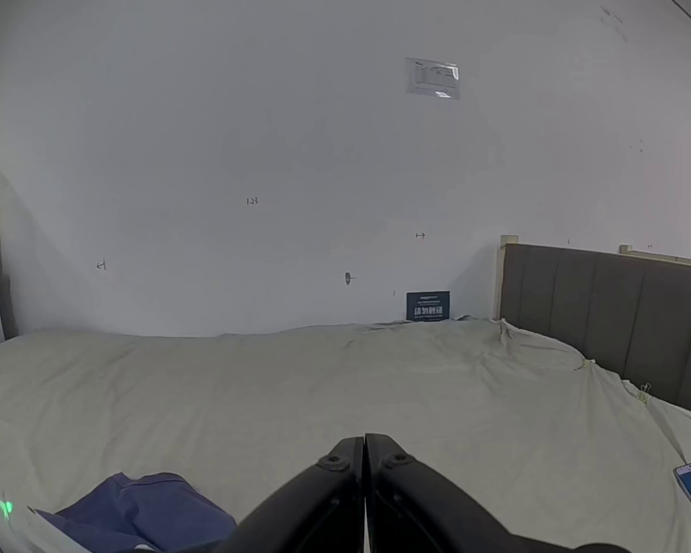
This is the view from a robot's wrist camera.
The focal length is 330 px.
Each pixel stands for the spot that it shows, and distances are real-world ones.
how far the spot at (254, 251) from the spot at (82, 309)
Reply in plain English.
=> distance from the spot at (254, 251) to the spot at (82, 309) is roughly 80.3 cm
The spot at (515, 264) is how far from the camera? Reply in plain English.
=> The spot at (515, 264) is at a depth of 106.1 cm.
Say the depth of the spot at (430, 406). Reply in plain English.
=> Along the camera's viewing axis, the spot at (430, 406) is 58.9 cm out.
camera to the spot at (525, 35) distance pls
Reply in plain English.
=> By my estimate, the spot at (525, 35) is 112.4 cm from the camera.
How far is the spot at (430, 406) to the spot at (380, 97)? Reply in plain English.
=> distance from the spot at (430, 406) to the spot at (380, 97) is roughly 106.7 cm
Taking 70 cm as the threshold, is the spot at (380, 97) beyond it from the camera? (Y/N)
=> Y.
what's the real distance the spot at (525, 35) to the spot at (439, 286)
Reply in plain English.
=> The estimated distance from the spot at (439, 286) to the spot at (525, 35) is 127.0 cm.
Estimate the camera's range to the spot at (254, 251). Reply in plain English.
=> The distance between the lens and the spot at (254, 251) is 114.6 cm.
